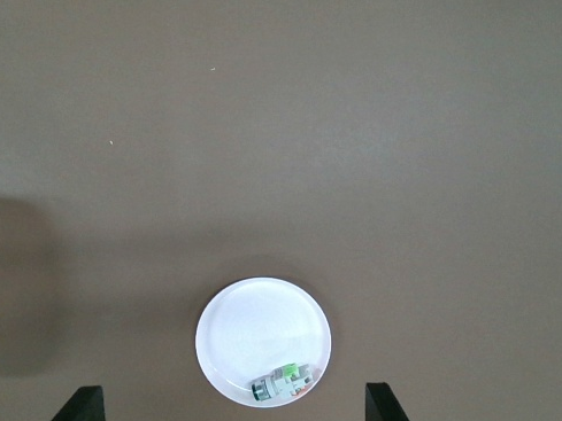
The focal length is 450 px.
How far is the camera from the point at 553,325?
0.62m

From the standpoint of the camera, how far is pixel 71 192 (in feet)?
1.95

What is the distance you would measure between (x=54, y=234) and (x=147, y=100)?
0.733ft

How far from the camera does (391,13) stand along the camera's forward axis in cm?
58.6

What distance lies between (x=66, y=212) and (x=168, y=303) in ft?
0.61

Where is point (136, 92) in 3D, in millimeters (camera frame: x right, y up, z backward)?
(-191, 156, -587)

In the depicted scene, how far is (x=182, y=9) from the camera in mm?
581

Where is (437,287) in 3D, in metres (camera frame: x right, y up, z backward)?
(0.213, -0.106, -0.610)

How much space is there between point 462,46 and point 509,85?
80 mm

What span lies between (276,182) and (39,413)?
47.5 cm

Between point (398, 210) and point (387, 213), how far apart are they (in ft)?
0.05

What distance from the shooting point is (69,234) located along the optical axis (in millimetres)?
596

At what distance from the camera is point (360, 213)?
1.976 feet

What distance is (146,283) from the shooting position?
0.60 metres

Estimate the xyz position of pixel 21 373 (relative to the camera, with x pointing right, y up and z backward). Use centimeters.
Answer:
(-37.1, -23.3, -60.7)

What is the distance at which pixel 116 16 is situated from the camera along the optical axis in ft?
1.90

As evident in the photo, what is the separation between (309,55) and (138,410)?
0.54 m

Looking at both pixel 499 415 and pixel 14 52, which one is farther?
pixel 499 415

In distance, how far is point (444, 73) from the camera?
59.2 cm
